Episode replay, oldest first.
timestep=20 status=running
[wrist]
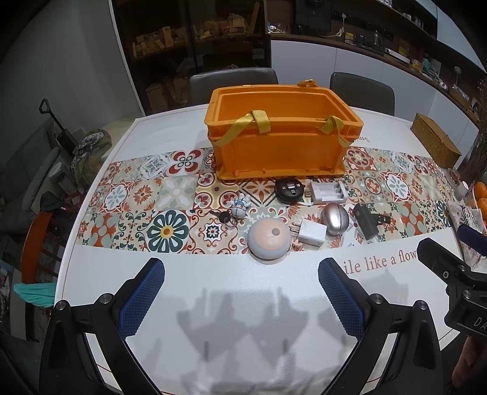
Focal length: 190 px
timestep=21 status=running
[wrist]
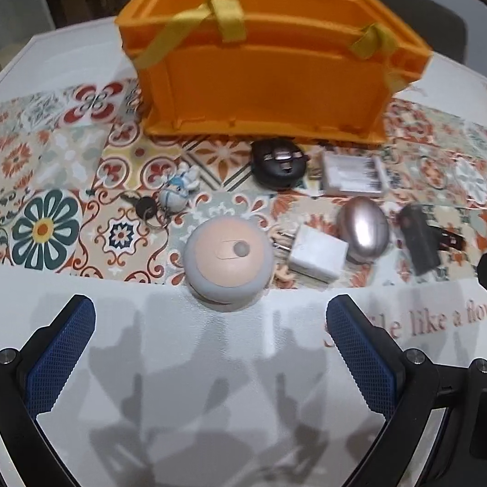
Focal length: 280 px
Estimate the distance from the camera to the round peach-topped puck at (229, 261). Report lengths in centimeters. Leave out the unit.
20.5
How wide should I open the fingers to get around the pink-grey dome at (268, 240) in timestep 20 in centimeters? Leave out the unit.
7.1
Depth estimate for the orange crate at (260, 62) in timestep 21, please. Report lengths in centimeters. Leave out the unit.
21.6
